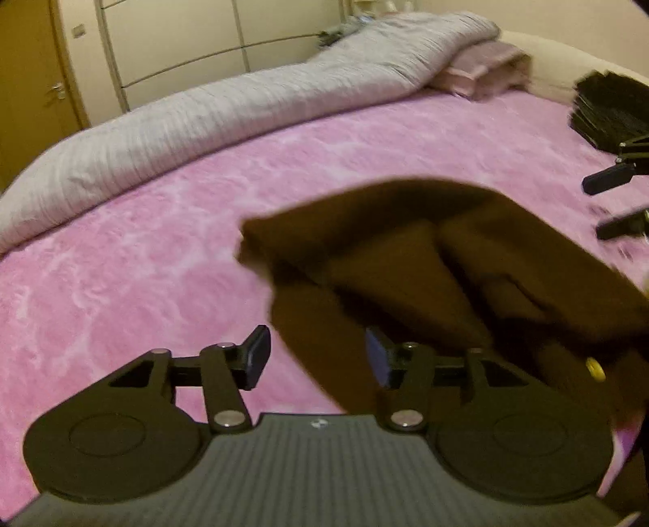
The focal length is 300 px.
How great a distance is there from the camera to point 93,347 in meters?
0.253

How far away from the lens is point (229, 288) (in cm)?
30.3

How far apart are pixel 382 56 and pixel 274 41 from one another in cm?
102.9

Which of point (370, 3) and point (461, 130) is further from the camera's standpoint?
point (370, 3)

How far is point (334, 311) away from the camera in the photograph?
9.40 inches

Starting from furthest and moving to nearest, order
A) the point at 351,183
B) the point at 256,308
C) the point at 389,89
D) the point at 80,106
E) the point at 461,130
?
1. the point at 80,106
2. the point at 389,89
3. the point at 461,130
4. the point at 351,183
5. the point at 256,308

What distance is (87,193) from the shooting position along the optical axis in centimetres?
48.5

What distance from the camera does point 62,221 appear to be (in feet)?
1.553

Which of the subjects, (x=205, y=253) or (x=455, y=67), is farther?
(x=455, y=67)

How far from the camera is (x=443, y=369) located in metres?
0.085

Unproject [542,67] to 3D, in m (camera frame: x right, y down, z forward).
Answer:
(0.879, -0.747, 0.746)

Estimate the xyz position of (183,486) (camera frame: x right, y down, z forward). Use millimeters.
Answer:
(-24, 41, 39)

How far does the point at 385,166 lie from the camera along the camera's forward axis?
0.467 meters

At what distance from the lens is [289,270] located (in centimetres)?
27.9

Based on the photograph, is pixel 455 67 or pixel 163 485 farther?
pixel 455 67

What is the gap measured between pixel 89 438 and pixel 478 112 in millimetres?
912

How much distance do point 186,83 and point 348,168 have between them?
147.4 cm

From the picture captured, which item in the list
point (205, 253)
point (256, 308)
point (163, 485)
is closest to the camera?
point (163, 485)

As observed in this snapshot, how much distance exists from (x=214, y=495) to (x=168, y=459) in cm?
1.3

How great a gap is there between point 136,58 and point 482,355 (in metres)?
1.888

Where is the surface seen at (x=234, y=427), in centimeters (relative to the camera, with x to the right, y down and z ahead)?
(-1.9, 3.8, 5.8)

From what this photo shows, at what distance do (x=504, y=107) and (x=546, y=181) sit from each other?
1.675 ft

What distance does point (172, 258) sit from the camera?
35.5 centimetres
